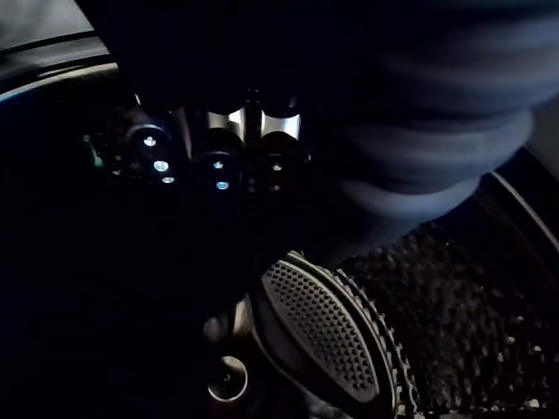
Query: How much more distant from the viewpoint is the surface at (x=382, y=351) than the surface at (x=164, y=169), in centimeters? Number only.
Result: 34.6
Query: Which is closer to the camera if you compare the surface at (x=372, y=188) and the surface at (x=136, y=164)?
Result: surface at (x=372, y=188)
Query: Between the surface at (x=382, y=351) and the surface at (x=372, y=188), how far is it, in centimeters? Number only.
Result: 45.1
